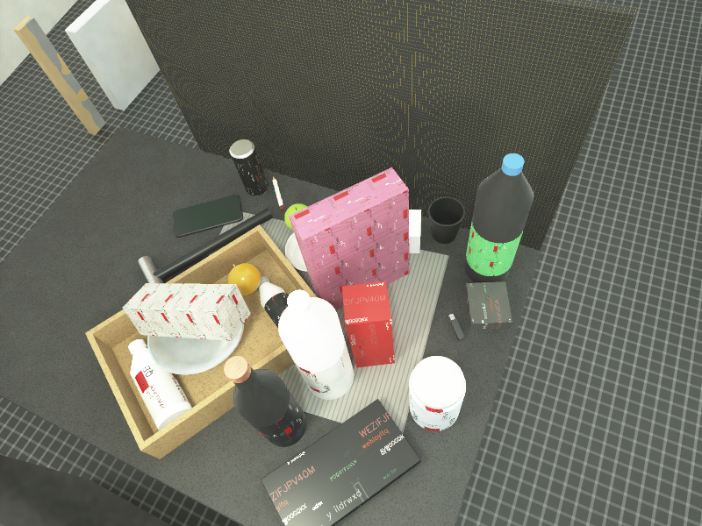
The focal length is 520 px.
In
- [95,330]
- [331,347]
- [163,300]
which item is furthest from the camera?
[95,330]

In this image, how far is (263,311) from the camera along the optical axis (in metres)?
1.02

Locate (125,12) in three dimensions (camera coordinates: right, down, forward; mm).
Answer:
(-1056, -1176, 2422)

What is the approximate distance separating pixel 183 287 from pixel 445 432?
0.51 meters

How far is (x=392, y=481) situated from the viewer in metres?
0.83

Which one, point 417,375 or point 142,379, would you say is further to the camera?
point 142,379

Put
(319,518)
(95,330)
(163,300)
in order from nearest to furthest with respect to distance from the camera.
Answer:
(319,518)
(163,300)
(95,330)

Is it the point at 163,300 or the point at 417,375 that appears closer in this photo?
the point at 417,375

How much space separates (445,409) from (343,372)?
6.96 inches

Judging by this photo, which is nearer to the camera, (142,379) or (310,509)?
(310,509)

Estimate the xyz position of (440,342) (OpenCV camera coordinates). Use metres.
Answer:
(0.165, 0.147, 0.955)

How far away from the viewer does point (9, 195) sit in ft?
7.80

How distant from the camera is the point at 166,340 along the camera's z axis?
3.184 feet

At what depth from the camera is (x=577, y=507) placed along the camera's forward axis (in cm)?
151.3

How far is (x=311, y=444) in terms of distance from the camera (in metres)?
0.89

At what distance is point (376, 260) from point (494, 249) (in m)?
0.21

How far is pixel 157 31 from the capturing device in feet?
4.24

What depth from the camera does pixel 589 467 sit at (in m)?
1.56

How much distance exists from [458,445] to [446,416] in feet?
0.34

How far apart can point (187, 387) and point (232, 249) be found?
27.4cm

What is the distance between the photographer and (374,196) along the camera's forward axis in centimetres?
80.2

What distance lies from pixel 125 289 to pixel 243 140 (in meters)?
0.40

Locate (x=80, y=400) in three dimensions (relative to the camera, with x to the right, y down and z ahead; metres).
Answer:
(-0.507, 0.257, 0.967)
